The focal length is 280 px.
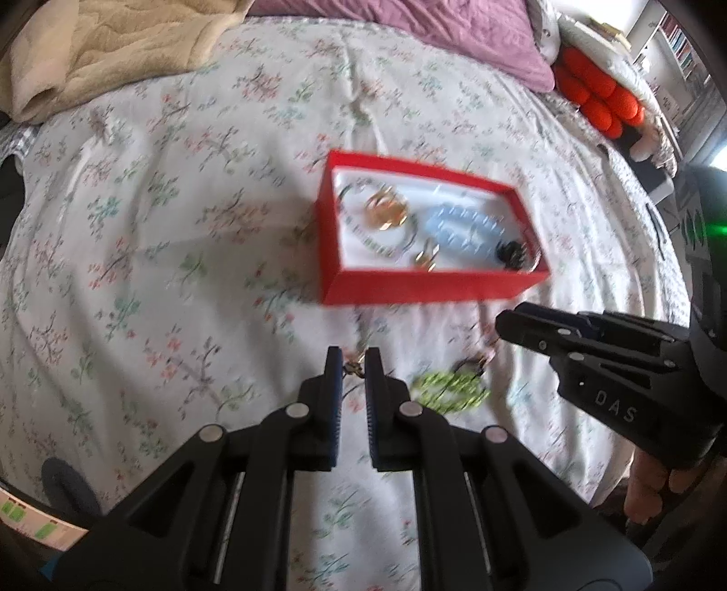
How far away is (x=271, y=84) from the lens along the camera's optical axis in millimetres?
257

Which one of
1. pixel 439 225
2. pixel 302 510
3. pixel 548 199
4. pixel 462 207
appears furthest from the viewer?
pixel 548 199

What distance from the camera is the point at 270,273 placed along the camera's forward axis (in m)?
0.18

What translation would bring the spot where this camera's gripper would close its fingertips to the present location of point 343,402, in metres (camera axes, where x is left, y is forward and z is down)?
(0.005, 0.039, 0.040)

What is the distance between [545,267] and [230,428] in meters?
0.26

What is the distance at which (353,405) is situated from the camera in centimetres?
17.1

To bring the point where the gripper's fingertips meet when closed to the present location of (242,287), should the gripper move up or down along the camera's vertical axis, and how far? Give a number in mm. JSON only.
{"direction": "up", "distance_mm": 34}

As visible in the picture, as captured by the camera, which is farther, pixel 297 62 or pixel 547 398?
pixel 297 62

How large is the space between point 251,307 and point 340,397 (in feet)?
0.36

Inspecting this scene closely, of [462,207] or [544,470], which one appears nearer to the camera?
[544,470]

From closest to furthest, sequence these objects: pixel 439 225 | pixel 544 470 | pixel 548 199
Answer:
pixel 544 470 → pixel 439 225 → pixel 548 199

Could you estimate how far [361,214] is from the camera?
175 millimetres

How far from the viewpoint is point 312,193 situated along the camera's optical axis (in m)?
0.22

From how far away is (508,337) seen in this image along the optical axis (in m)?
0.14

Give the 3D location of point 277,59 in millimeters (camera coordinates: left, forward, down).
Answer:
(93, 255, -283)

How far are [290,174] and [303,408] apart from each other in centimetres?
19.9

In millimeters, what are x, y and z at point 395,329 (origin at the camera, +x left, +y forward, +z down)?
(-32, 199, 31)

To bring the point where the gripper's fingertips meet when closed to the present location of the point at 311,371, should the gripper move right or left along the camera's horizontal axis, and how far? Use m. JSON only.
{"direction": "left", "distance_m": 0.026}

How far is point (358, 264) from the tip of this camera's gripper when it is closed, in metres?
0.06

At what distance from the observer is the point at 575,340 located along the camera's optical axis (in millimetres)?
96

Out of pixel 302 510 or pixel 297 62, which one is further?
pixel 297 62

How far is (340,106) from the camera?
278 mm

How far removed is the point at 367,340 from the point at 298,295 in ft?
0.19

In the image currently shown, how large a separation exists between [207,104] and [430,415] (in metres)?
0.36

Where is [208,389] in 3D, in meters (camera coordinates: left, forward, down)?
(0.091, 0.153, 0.066)

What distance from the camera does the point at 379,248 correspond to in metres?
0.17

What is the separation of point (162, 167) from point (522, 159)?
1.502ft
